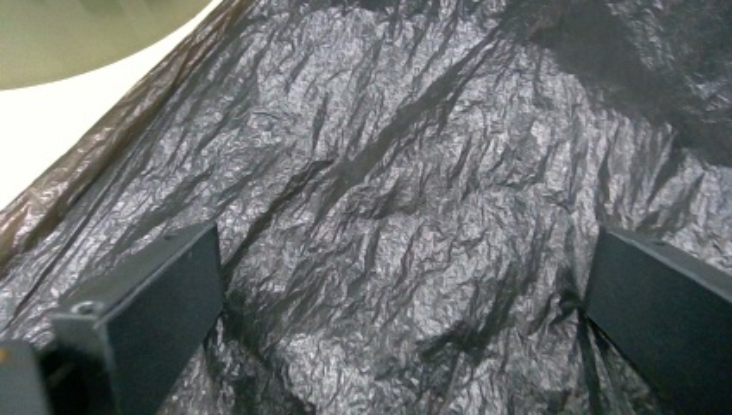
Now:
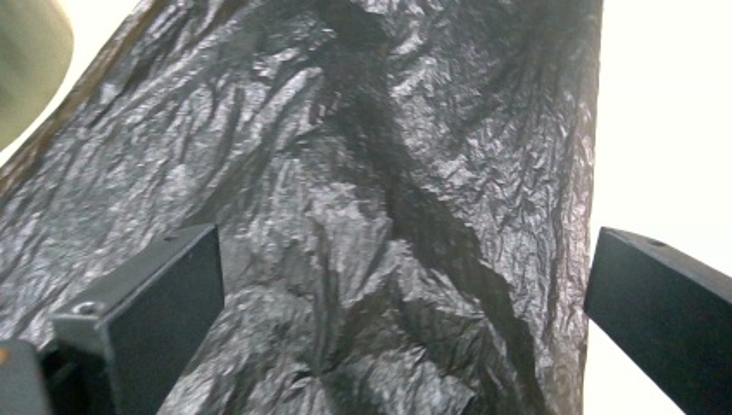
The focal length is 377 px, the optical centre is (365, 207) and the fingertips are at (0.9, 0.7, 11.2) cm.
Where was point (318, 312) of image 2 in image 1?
[585, 225]
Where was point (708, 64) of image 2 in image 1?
out of view
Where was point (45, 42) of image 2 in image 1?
out of view
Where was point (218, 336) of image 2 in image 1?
[466, 237]
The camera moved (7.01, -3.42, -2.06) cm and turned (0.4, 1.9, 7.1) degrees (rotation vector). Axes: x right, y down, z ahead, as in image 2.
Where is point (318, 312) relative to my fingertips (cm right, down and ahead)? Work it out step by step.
Same point in image 1: (585, 225)
Lens distortion: small
Without the rotation = (585, 225) rotated by (-0.4, -1.9, -7.1) degrees = (569, 201)
Shift in x = 569 - 318 = 251 px
Pixels from centre = 569 - 365 = 204 px
Depth = (focal length · move right - pixels from centre · move ahead) / shift = (377 · 7.01 - 204 · (-2.06)) / 251 = (2642.77 - (-420.24)) / 251 = 3063.01 / 251 = 12.2 cm
Right of the camera = (x - centre x) · depth / focal length = (318 - 365) · 12.2 / 377 = -1.5 cm
Down from the camera = (y - centre y) · depth / focal length = (312 - 207) · 12.2 / 377 = 3.4 cm
Offset = (right, down, depth) - fingertips = (-1.5, 3.4, 12.2) - (0.9, 0.7, 11.2) = (-2.4, 2.7, 1.0) cm
Between the fingers? no
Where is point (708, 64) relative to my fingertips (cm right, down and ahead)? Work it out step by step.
Same point in image 1: out of view, so can't triangulate
Depth by eye ≈ 17.1 cm
Right of the camera = (x - centre x) · depth / focal length = (708 - 365) · 17.1 / 377 = 15.6 cm
Down from the camera = (y - centre y) · depth / focal length = (64 - 207) · 17.1 / 377 = -6.5 cm
Offset = (right, down, depth) - fingertips = (15.6, -6.5, 17.1) - (0.9, 0.7, 11.2) = (14.7, -7.2, 5.9) cm
Between the fingers? no
